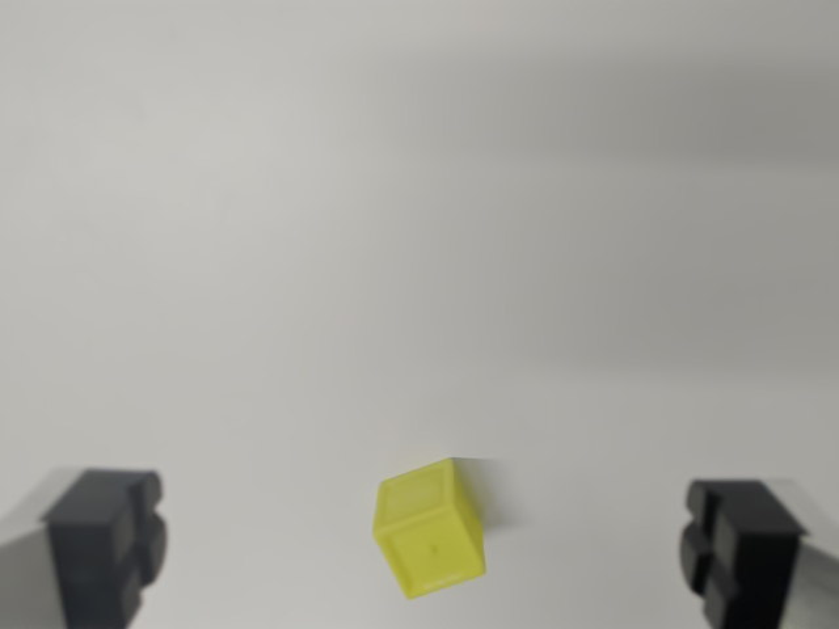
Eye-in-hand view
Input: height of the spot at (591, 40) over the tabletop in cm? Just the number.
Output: 0.0
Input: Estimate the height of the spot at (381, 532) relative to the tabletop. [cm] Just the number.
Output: 5.2
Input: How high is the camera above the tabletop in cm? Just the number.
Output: 39.9
